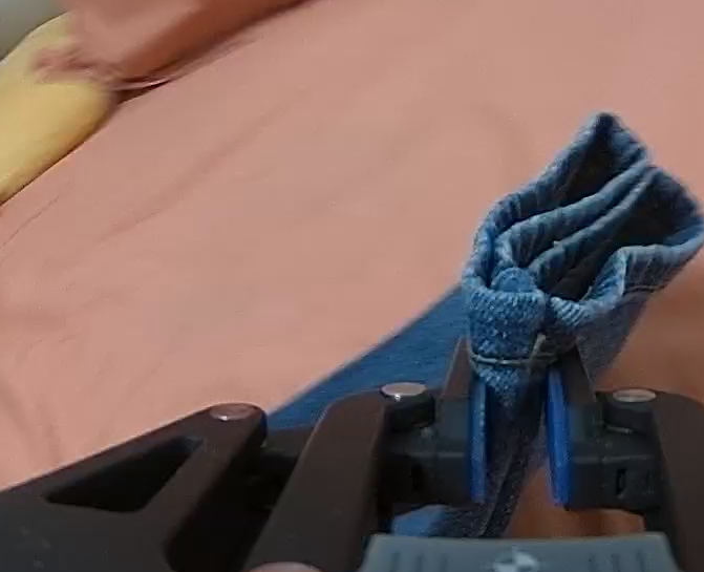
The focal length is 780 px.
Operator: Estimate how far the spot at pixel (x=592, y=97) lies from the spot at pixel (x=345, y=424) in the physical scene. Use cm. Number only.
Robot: 37.9
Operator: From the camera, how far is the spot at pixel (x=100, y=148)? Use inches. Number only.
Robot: 27.8
